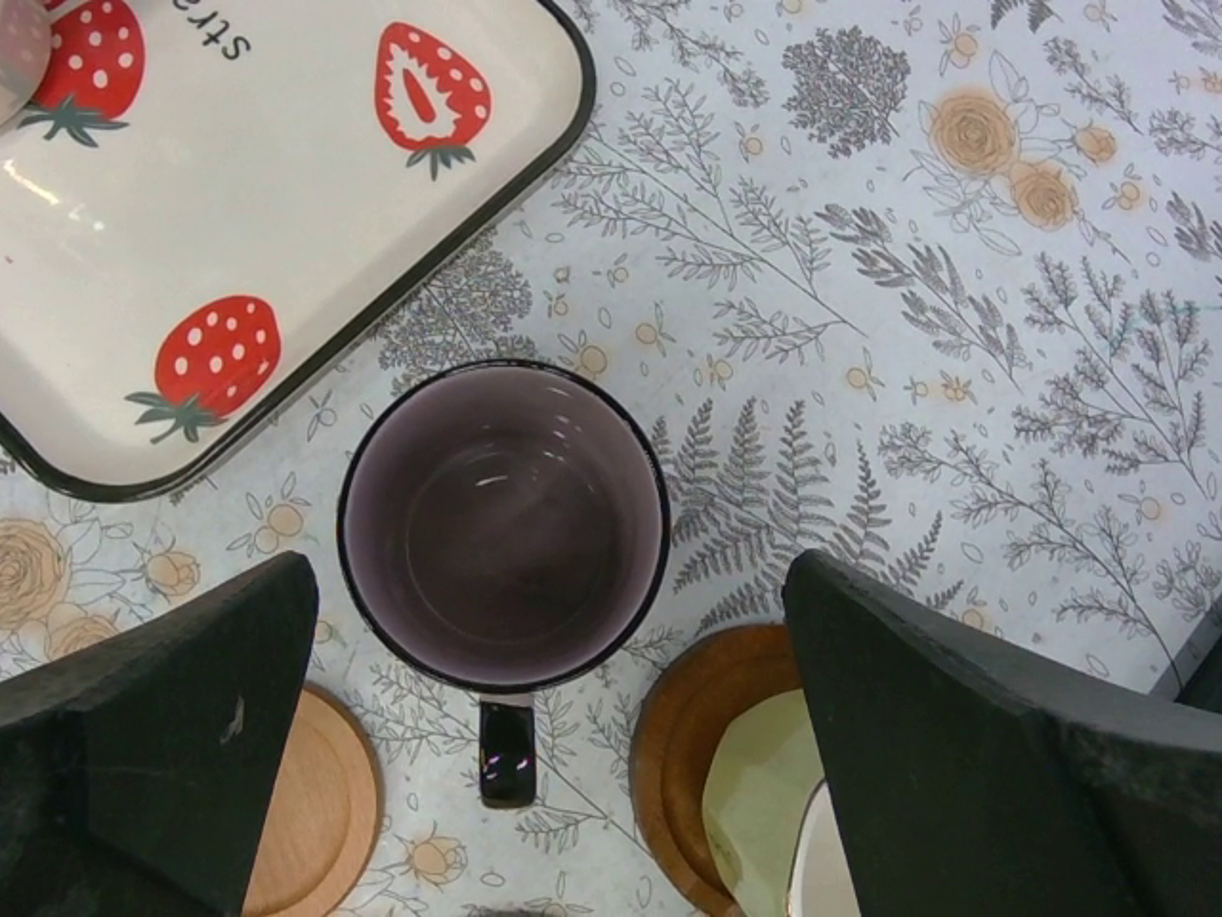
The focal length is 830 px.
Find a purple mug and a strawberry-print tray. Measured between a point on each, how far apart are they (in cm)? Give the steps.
Purple mug: at (503, 507), depth ≈ 30.6 cm
Strawberry-print tray: at (132, 258), depth ≈ 31.3 cm
Difference in the image plane ≈ 17.1 cm
Depth difference = 31.3 - 30.6 = 0.7 cm
Distance = sqrt(difference in the image plane^2 + depth difference^2) = sqrt(17.1^2 + 0.7^2) = 17.1 cm
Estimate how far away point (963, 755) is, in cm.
8.5
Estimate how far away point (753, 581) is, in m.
0.320
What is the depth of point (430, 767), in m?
0.298
